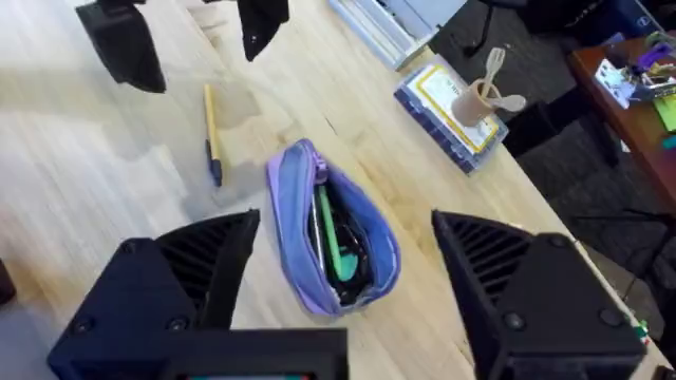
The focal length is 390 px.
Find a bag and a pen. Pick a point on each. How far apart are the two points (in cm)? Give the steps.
Bag: pixel (301, 173), depth ≈ 43.0 cm
Pen: pixel (212, 137), depth ≈ 48.9 cm
Offset in the image plane ≈ 12.7 cm
Depth offset = 48.9 − 43.0 = 5.9 cm
Total distance = √(offset in the image plane² + depth offset²) = √(12.7² + 5.9²) = 14.0 cm
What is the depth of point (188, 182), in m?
0.462
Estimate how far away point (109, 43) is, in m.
0.308
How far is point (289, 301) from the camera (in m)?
0.458
